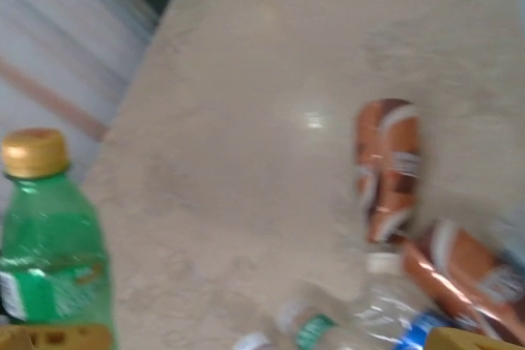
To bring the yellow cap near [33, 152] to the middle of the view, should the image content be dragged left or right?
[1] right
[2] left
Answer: 1
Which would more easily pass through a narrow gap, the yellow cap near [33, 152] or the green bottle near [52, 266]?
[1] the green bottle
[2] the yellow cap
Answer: 2
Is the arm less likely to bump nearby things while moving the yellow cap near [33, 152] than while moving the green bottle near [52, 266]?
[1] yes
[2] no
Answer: 1
